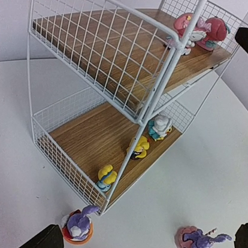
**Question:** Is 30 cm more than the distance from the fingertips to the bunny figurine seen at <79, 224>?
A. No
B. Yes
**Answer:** B.

